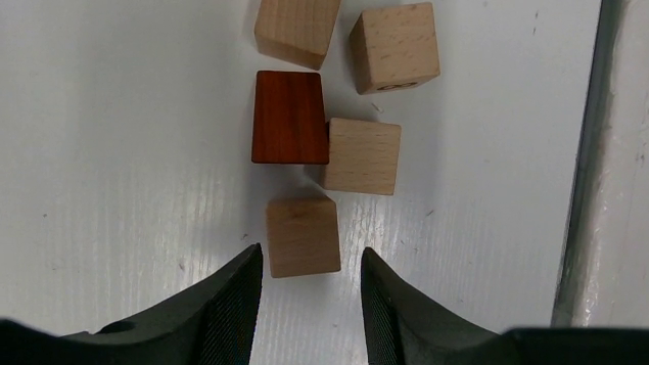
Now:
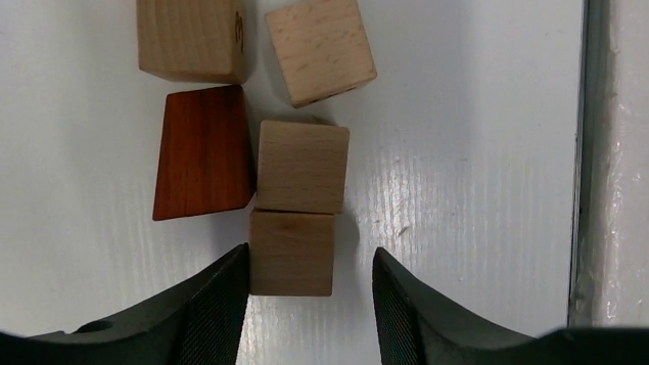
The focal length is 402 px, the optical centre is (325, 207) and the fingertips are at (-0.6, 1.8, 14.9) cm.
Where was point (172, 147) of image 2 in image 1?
[265, 110]
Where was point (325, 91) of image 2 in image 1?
[399, 79]
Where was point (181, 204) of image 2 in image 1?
[276, 154]
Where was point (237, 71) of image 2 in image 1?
[325, 57]
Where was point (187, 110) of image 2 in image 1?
[276, 85]
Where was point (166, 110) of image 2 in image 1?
[257, 82]
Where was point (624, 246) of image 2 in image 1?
[606, 251]
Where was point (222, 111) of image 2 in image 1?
[306, 91]
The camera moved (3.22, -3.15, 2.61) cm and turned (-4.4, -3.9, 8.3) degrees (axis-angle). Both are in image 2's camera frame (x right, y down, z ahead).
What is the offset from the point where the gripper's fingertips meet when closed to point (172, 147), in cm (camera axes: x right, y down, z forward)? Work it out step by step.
Match in image 1: (265, 110)
Lens distortion: small
Corrected for the turn = (265, 110) rotated by (4.4, 3.9, -8.3) degrees = (276, 86)
Parallax in x = 276 - 172 = 104 px
Pixels from centre = 276 - 325 = -49 px
Depth = (focal length * move right - pixels from centre * move ahead) / parallax = (402 * 3.22 - (-49) * 2.61) / 104 = (1294.44 - (-127.89)) / 104 = 1422.33 / 104 = 13.7 cm
Right of the camera = (x - centre x) * depth / focal length = (172 - 325) * 13.7 / 402 = -5.2 cm
Down from the camera = (y - centre y) * depth / focal length = (147 - 207) * 13.7 / 402 = -2.0 cm
Offset = (right, down, depth) - fingertips = (-5.2, -2.0, 13.7) - (-0.6, 1.8, 14.9) = (-4.6, -3.8, -1.2) cm
Is that point where the fingertips would close? no
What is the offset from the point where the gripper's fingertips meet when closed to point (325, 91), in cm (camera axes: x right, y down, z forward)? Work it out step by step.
Match in image 1: (399, 79)
Lens distortion: small
Corrected for the turn = (399, 79) rotated by (4.4, 3.9, -8.3) degrees = (408, 30)
Parallax in x = 408 - 325 = 83 px
Pixels from centre = 408 - 325 = 83 px
Depth = (focal length * move right - pixels from centre * move ahead) / parallax = (402 * 3.22 - 83 * 2.61) / 83 = (1294.44 - 216.63) / 83 = 1077.81 / 83 = 13.0 cm
Right of the camera = (x - centre x) * depth / focal length = (325 - 325) * 13.0 / 402 = 0.0 cm
Down from the camera = (y - centre y) * depth / focal length = (91 - 207) * 13.0 / 402 = -3.8 cm
Offset = (right, down, depth) - fingertips = (0.0, -3.8, 13.0) - (-0.6, 1.8, 14.9) = (0.6, -5.6, -1.9) cm
Is that point where the fingertips would close? no
